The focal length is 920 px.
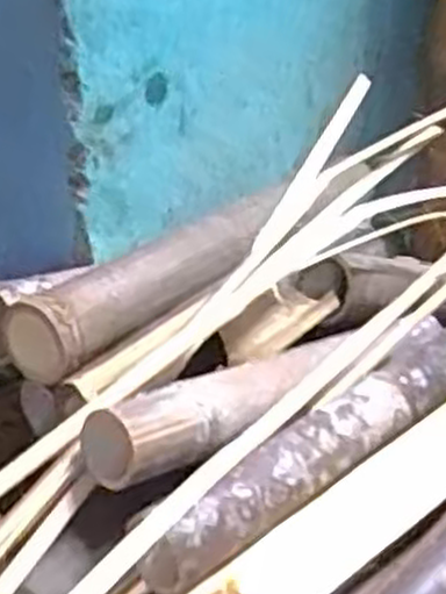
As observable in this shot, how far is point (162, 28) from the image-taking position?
839mm

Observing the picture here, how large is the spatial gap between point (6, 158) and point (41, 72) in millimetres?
123

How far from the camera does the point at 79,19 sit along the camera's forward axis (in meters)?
0.776

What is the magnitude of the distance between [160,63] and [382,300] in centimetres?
29.0

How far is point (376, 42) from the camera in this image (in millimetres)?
1018

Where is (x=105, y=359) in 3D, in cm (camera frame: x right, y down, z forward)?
(-8.9, 4.9, 71.1)

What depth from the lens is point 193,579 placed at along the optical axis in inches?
23.78

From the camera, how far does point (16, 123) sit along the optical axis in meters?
0.885

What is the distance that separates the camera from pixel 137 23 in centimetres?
81.9

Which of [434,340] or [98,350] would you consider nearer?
[98,350]

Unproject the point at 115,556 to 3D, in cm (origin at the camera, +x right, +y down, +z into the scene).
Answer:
(-6.8, 16.4, 57.5)

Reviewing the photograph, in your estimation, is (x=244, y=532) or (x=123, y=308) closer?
(x=244, y=532)

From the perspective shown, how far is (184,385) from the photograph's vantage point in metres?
0.680

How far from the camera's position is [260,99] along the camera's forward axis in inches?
37.49

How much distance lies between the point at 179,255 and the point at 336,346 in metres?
0.152

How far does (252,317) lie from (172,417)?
0.169m

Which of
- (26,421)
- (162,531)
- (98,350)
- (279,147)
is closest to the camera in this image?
(162,531)

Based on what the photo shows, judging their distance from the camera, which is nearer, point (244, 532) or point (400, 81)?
point (244, 532)

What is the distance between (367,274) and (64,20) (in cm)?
34.0

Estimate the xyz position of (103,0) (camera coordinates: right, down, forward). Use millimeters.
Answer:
(-92, -229, 785)

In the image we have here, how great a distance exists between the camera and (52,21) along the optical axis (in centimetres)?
77.5

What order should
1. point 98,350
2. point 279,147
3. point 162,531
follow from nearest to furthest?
point 162,531 < point 98,350 < point 279,147

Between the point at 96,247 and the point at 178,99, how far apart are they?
0.503 ft
